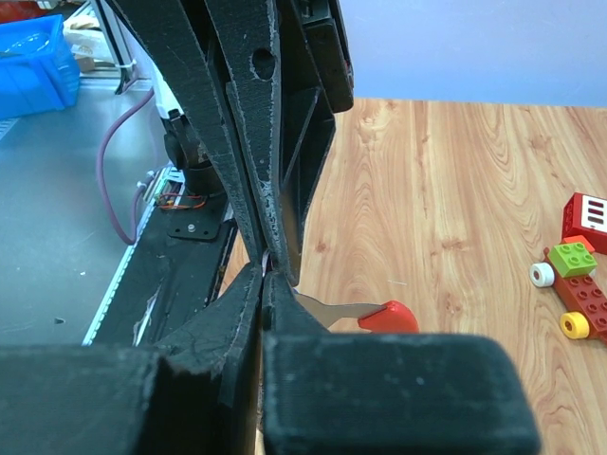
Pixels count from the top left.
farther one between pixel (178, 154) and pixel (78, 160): pixel (78, 160)
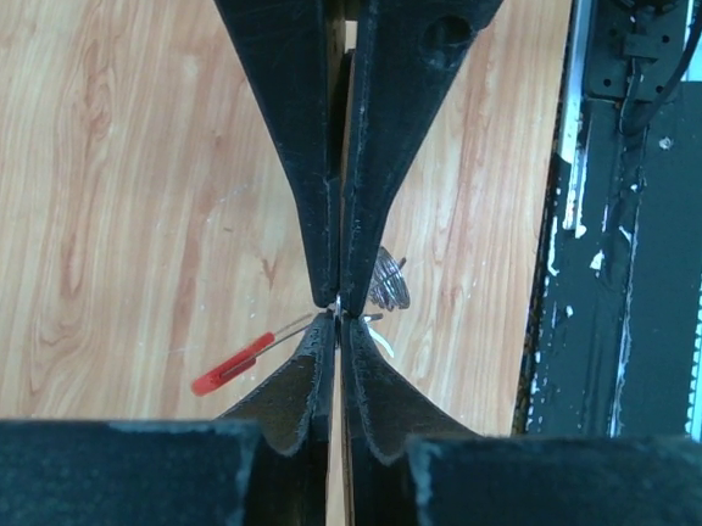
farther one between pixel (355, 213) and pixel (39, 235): pixel (39, 235)
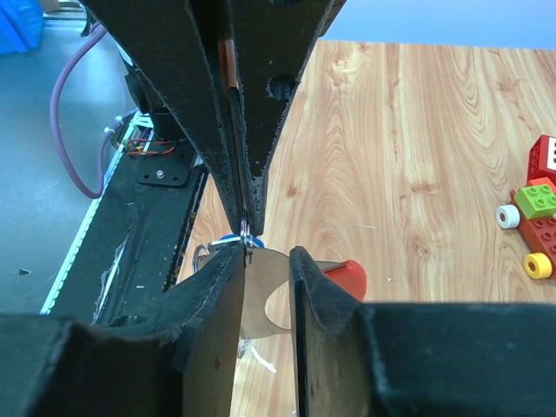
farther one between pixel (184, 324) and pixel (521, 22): pixel (521, 22)
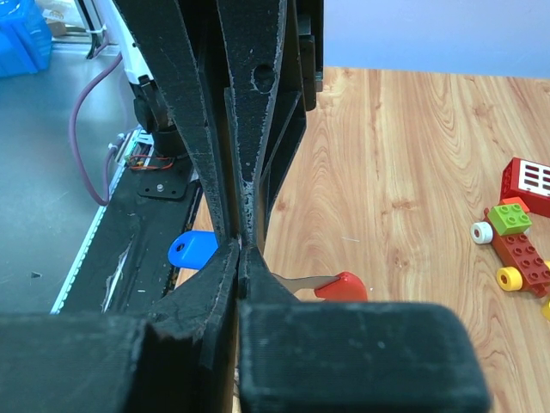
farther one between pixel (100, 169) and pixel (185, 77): pixel (100, 169)
